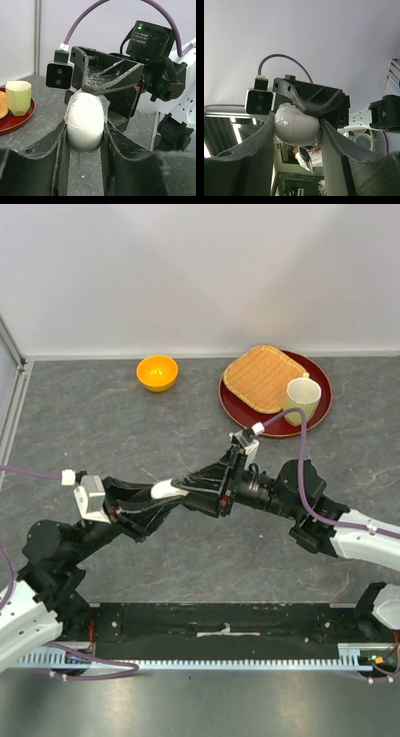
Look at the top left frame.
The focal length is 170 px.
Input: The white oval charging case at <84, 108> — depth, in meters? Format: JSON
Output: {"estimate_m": 0.115}
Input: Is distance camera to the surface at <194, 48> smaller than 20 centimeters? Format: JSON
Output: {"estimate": false}
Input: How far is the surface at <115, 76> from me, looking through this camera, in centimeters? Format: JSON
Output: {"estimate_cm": 16.9}
